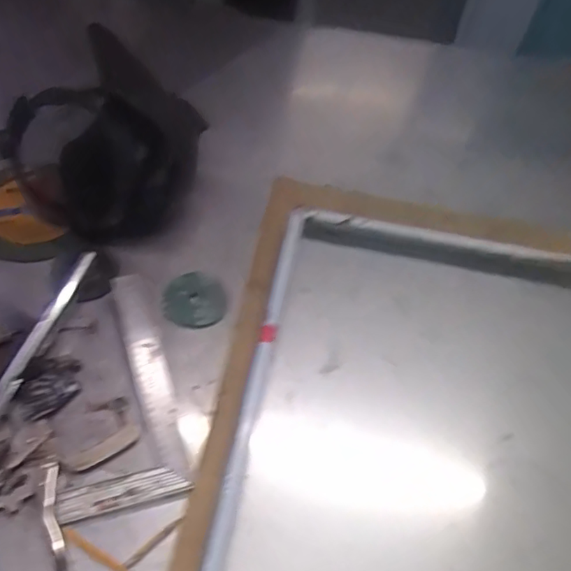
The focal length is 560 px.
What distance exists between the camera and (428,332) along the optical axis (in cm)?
79.8

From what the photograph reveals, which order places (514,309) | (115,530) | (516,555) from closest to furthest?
(115,530) → (516,555) → (514,309)

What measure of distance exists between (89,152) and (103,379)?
0.34 m

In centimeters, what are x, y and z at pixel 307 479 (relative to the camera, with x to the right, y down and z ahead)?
(2.5, 22.1, 62.1)

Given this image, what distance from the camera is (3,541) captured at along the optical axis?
53.4 cm

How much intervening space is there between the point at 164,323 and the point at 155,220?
0.17m

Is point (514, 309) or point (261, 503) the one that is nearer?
point (261, 503)

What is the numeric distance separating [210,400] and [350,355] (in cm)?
19.9

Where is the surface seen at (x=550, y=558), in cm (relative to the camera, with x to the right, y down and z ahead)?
(28.9, 29.9, 61.6)

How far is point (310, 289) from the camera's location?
2.560 feet

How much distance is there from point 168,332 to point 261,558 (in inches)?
12.22

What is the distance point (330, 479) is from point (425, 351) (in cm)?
24.8

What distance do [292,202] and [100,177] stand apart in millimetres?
276

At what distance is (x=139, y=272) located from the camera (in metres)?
0.77

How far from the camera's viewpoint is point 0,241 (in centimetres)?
80.3

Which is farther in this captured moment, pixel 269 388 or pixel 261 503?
pixel 269 388

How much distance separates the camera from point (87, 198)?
800 mm

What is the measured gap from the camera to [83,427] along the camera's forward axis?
0.63 meters

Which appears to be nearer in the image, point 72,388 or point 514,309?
point 72,388

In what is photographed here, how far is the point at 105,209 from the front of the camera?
78.5cm

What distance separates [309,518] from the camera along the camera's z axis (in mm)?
598

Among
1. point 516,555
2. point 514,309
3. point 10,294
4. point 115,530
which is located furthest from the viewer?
point 514,309

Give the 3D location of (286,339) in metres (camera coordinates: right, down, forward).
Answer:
(0.001, 0.070, 0.725)
